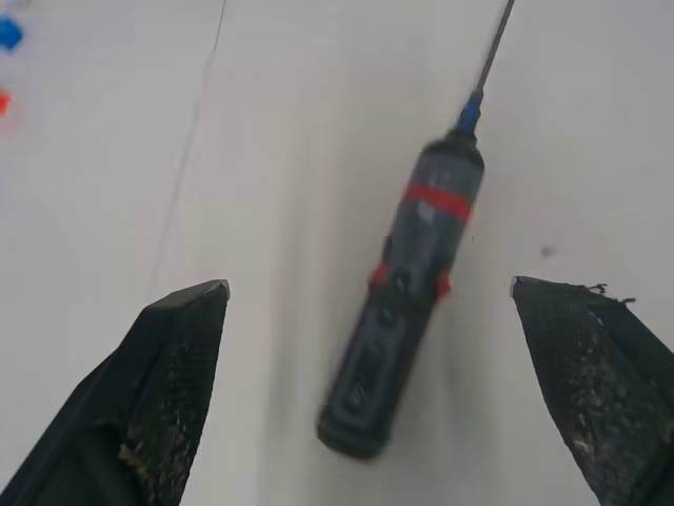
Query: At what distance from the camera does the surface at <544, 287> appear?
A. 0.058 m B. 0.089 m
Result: B
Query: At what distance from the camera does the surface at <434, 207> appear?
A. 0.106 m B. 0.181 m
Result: B
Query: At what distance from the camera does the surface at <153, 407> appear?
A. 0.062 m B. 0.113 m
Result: A
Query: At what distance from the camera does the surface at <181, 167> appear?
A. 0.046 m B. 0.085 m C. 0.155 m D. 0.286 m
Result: D
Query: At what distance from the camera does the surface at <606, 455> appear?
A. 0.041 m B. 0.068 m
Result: B
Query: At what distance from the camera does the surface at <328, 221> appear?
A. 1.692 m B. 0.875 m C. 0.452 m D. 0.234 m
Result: D
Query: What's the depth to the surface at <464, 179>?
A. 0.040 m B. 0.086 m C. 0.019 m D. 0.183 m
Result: D
